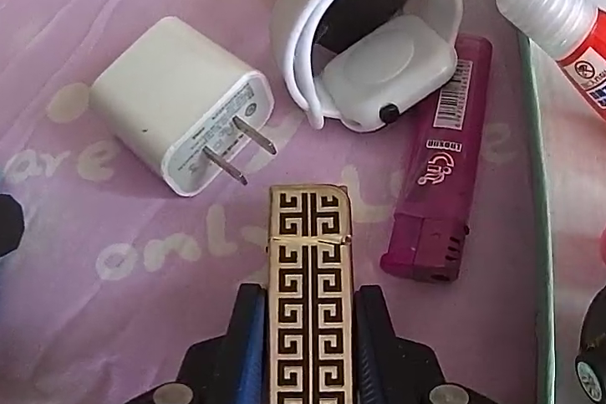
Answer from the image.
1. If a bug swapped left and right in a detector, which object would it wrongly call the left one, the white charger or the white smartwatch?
the white smartwatch
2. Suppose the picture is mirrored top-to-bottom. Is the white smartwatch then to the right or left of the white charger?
right
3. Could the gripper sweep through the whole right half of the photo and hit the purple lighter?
yes
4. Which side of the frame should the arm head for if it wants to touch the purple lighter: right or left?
right
